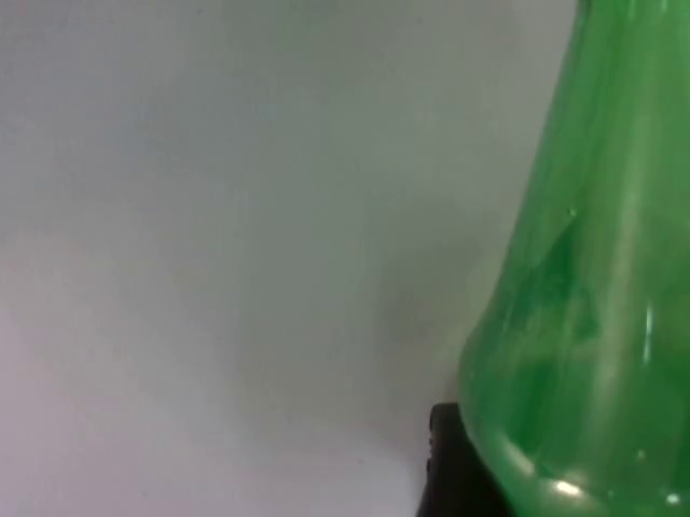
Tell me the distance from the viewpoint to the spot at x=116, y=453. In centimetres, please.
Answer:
12.5 centimetres.
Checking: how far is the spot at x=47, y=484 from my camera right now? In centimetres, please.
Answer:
12.7 centimetres.
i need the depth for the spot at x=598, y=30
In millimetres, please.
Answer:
104 millimetres.
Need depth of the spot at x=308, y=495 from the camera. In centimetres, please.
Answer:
12.9 centimetres.
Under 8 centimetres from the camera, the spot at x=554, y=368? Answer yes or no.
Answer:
No.
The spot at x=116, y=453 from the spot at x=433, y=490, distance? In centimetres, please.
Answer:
6.6 centimetres.
